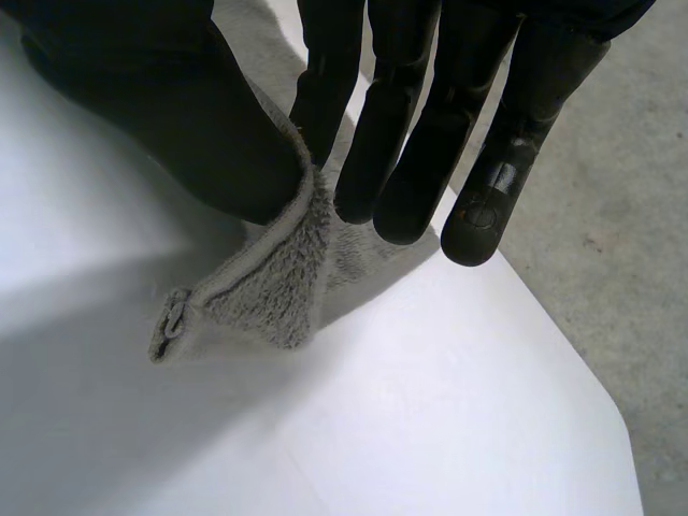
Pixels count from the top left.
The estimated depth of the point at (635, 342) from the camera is 23.3 in.
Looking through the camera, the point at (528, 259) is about 25.2 in away.
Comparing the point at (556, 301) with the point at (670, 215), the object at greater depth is the point at (556, 301).
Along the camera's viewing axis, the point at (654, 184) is 21.4 in out.
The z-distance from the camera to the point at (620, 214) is 22.4 in.
